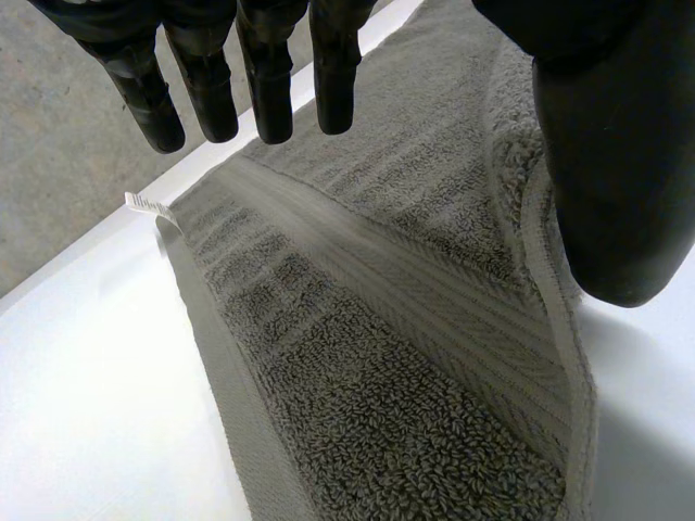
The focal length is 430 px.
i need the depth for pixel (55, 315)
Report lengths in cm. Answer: 37.4
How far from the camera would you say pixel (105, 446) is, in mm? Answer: 204
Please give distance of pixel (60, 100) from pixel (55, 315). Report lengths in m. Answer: 0.335
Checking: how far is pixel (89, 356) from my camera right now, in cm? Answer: 28.3
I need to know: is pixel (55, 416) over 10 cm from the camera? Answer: Yes.
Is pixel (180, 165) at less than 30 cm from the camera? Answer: No.
